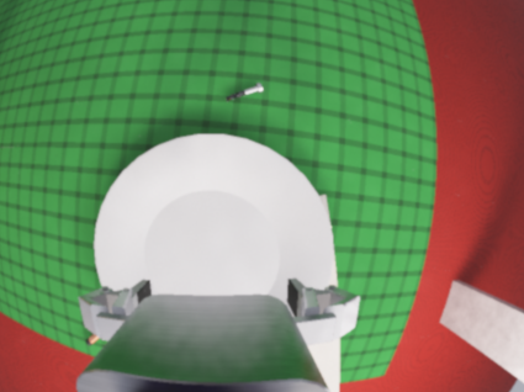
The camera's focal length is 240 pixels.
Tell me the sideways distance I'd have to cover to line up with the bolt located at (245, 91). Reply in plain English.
2.4 centimeters right to line up with the bolt located at (245, 91).
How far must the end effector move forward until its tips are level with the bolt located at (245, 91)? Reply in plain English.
7.8 centimeters ahead.
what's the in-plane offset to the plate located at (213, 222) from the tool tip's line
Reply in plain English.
I'd say 0.9 centimeters left and 4.0 centimeters up.
